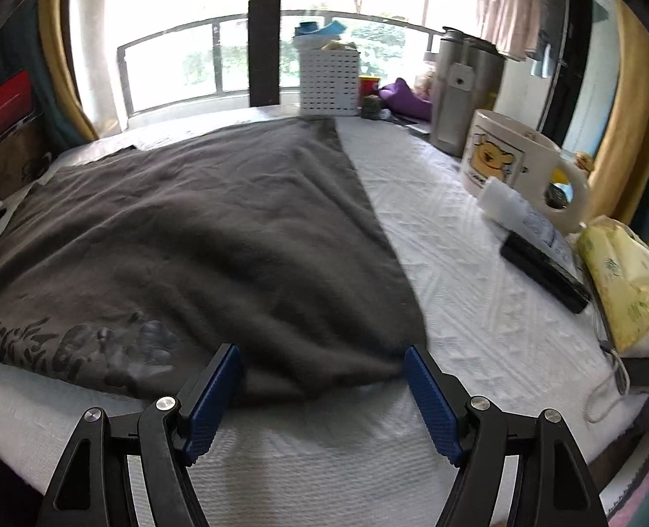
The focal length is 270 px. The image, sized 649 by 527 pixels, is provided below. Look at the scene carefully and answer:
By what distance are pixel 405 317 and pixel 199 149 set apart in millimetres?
251

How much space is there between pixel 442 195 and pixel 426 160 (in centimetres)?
7.7

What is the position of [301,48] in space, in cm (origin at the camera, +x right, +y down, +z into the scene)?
(-3.4, -33.1, 31.9)

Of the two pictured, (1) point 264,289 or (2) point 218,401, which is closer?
(2) point 218,401

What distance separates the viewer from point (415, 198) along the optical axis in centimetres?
22.1

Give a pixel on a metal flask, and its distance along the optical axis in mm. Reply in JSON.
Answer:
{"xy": [462, 99], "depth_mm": 234}

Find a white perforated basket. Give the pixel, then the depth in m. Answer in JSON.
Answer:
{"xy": [330, 81], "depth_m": 0.352}

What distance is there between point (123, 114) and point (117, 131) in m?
0.153

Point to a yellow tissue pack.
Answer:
[626,285]

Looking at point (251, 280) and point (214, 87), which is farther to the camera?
point (214, 87)

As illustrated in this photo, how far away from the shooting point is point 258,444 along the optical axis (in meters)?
0.093

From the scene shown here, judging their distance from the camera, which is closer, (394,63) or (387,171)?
(387,171)

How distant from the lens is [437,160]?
285 mm

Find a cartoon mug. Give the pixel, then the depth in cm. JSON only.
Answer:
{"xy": [515, 152], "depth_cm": 17.4}

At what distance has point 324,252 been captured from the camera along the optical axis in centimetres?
15.4

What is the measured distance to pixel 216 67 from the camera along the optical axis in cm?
144.5

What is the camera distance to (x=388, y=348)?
11.6cm

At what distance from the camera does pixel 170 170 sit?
0.215m

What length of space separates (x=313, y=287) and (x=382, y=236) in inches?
2.55

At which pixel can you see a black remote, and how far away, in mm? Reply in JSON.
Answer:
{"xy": [542, 271], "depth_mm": 148}

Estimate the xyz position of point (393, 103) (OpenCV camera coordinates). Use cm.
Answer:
(10.9, -25.6, 36.8)

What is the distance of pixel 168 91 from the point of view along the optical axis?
1.495 m
